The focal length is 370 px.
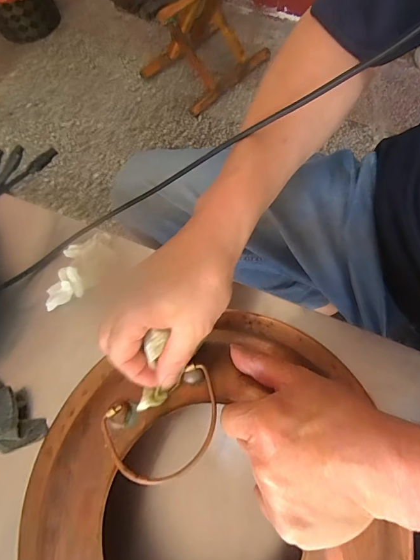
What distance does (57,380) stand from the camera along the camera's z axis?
375 millimetres

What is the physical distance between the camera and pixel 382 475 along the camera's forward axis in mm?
235

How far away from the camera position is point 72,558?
11.47 inches

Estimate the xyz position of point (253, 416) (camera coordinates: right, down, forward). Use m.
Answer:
(0.031, 0.083, 0.251)

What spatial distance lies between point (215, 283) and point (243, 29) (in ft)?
3.633

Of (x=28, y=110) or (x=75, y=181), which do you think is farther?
(x=28, y=110)

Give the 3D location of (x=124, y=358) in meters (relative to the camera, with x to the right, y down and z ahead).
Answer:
(-0.056, 0.050, 0.279)

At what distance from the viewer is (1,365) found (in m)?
0.388

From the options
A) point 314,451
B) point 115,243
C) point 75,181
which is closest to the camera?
point 314,451

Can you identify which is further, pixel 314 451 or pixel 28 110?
pixel 28 110

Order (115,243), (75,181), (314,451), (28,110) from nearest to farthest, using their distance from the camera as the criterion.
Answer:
(314,451) → (115,243) → (75,181) → (28,110)

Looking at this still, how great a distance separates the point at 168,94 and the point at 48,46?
18.15 inches

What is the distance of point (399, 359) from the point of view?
32.7 cm

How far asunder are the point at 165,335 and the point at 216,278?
2.31 inches

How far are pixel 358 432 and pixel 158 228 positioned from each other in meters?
0.324

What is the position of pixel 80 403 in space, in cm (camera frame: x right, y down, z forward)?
(-10.6, 9.9, 35.3)

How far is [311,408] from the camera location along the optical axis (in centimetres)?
24.6

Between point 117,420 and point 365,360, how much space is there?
0.213m

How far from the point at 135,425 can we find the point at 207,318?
103 millimetres

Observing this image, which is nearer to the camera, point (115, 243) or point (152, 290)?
point (152, 290)

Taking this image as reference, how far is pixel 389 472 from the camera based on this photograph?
234mm

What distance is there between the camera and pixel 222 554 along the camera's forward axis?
0.315m

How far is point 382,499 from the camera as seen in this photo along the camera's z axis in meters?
0.241
